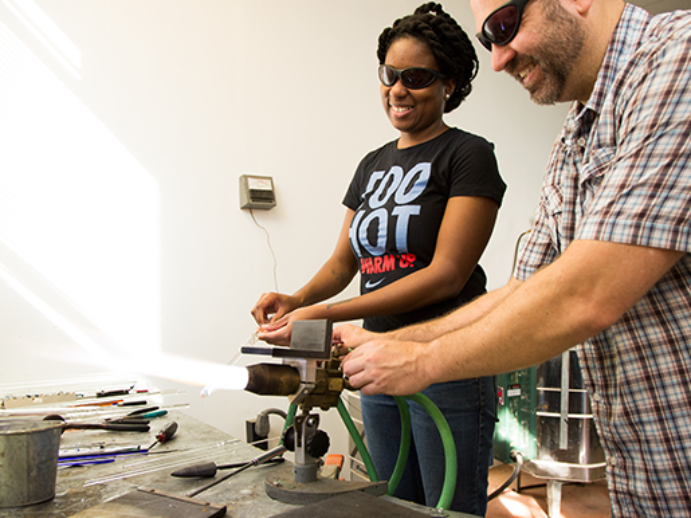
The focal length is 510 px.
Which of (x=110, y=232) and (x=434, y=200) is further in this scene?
(x=110, y=232)

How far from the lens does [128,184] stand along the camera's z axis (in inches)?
94.5

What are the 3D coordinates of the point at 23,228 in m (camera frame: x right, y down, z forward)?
(-1.36, -0.13, 2.18)

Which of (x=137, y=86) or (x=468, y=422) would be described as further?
(x=137, y=86)

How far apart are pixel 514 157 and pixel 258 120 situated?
83.7 inches

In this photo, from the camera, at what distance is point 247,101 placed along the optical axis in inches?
107

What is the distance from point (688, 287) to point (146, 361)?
2.24 meters

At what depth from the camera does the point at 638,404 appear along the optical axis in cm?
68

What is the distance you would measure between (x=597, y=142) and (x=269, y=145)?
7.18 feet

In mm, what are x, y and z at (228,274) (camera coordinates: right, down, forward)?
(-590, 78, 2607)

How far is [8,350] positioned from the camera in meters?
2.14

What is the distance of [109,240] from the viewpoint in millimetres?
2348

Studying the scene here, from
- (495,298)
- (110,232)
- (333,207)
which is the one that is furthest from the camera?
(333,207)

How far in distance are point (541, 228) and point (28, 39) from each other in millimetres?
2325

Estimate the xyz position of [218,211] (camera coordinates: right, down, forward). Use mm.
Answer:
(-643, -240, 2603)

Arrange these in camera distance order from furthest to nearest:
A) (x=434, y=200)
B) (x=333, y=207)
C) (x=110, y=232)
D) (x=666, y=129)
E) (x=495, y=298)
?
1. (x=333, y=207)
2. (x=110, y=232)
3. (x=434, y=200)
4. (x=495, y=298)
5. (x=666, y=129)

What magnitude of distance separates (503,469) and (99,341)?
265 cm

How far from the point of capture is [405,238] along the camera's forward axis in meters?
1.33

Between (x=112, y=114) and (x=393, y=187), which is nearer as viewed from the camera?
(x=393, y=187)

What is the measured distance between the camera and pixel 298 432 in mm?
940

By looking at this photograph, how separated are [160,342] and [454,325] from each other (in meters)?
1.75

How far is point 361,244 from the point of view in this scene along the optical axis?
4.78 feet

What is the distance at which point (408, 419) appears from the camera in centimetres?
119
